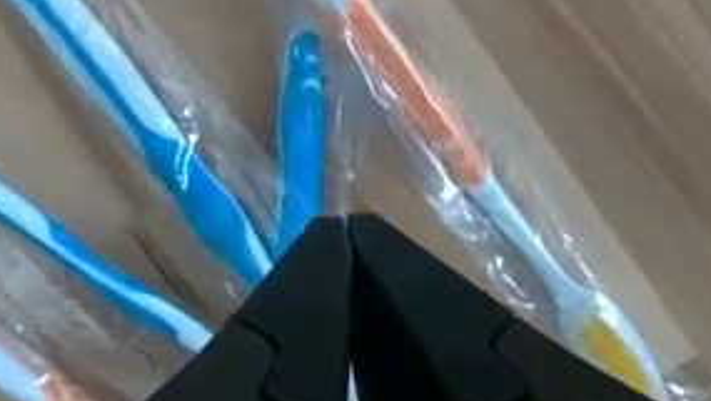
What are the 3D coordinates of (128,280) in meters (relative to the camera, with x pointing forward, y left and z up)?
(0.196, 0.055, -0.019)

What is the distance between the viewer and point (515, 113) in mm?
191

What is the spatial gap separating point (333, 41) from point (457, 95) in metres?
0.032

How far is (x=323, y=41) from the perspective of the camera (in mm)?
189

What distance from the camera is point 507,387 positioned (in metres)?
0.065

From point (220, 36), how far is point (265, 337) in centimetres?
13.2

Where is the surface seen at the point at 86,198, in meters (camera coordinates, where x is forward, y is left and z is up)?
(0.196, 0.066, 0.001)

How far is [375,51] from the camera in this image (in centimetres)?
18.6

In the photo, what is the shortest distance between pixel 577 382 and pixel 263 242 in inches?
5.14

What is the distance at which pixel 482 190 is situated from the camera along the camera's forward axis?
0.191m

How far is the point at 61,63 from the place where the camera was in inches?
7.53

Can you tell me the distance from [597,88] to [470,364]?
136mm

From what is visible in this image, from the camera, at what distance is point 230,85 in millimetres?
191

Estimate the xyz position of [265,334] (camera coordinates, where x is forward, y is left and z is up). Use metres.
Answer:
(0.071, 0.008, -0.011)

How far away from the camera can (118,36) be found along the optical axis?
19.0 cm

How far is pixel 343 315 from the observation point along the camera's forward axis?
0.076m

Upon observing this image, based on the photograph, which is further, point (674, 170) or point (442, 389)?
point (674, 170)

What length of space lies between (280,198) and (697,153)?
96 mm

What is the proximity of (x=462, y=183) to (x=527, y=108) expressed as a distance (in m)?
0.023

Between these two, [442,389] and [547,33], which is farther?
[547,33]
